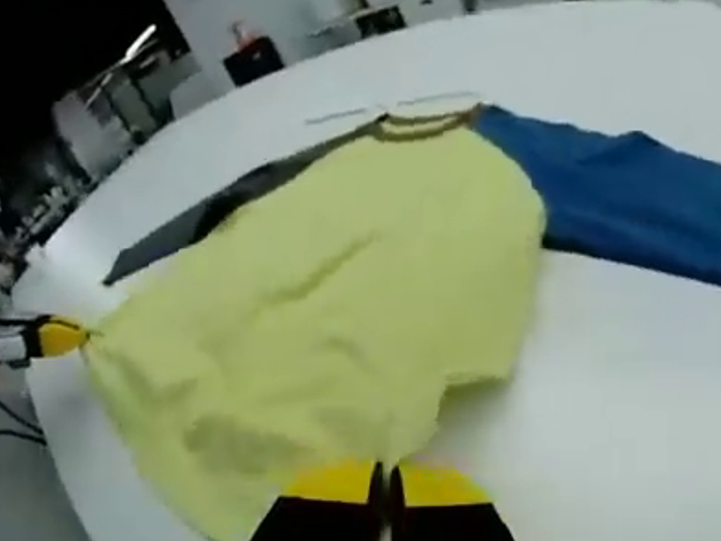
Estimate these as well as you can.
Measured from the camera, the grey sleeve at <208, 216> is 44.9 cm away.
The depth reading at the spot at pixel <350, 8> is 227.2 cm.
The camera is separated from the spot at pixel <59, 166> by 393.4 cm.
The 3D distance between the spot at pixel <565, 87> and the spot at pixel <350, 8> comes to 254.3 cm.
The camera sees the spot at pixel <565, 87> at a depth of 34.0 cm.
